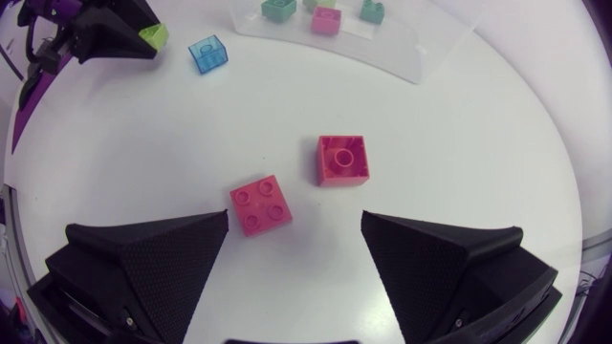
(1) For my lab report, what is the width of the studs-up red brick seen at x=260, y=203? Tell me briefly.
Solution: Around 1.3 in, I'd say.
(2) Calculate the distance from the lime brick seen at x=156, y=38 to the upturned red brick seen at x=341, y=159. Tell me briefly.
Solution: About 8.0 in.
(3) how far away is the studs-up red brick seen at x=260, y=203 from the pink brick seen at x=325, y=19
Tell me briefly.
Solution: approx 6.8 in
